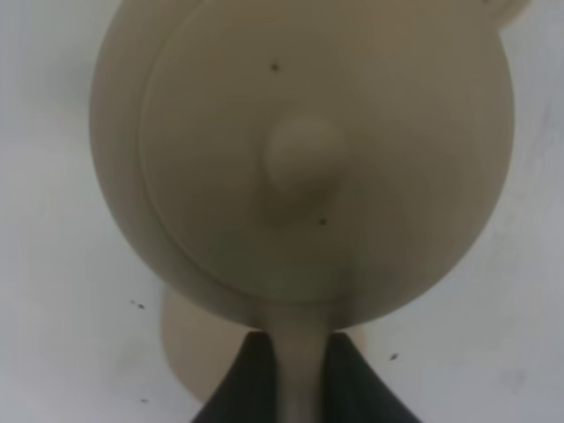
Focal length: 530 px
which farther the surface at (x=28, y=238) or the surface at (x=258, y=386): surface at (x=28, y=238)
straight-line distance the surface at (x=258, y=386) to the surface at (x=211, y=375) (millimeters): 200
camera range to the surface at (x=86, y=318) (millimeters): 301
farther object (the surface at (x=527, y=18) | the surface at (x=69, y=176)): surface at (x=69, y=176)
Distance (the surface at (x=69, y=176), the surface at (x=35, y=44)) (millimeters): 65
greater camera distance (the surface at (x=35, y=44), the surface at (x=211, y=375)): surface at (x=211, y=375)
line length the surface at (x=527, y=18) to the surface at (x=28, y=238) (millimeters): 257
